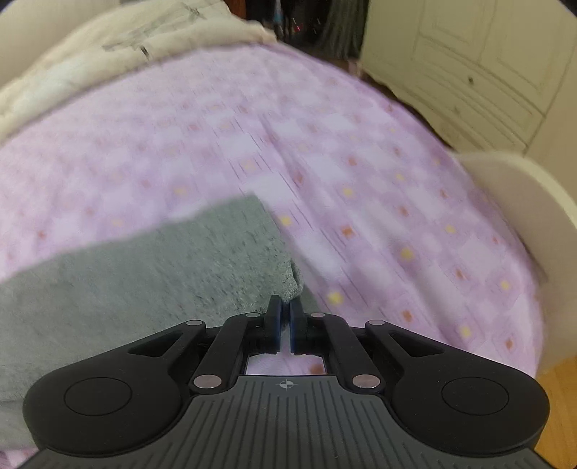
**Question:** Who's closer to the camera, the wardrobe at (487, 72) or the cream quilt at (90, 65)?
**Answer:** Looks like the cream quilt.

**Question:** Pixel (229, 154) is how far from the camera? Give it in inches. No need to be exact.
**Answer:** I'd estimate 12 in.

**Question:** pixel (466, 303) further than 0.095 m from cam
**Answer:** yes

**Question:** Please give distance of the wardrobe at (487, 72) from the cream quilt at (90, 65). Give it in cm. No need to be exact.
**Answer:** Just about 161 cm.

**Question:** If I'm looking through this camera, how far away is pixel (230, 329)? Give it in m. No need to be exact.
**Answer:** About 0.09 m from the camera.

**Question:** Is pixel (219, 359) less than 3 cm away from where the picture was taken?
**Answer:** no

